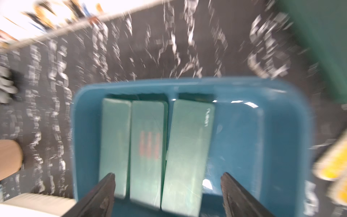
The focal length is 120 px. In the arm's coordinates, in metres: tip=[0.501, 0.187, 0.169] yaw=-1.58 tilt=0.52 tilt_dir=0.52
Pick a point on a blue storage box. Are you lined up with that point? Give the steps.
Blue storage box: at (169, 82)
Where the gripper would land: (188, 140)
Gap right in the image ≈ -0.023 m
Gap up in the image ≈ 0.085 m
Image right, in the arm's axes = (cos(yaw), sin(yaw)) = (cos(-1.58), sin(-1.58)) = (-0.009, -1.000)
Image up, in the arm's axes = (-sin(yaw), cos(yaw)) = (1.000, -0.009)
Move = gap right × image right + gap up × image up = -0.023 × (-0.009, -1.000) + 0.085 × (1.000, -0.009) = (0.085, 0.022) m
New position = tip + move = (0.501, 0.187) + (0.085, 0.022) = (0.586, 0.209) m
Distance to move = √(0.085² + 0.022²) = 0.088 m
Lined up (within 0.02 m)? 0.088 ≥ 0.02, so no
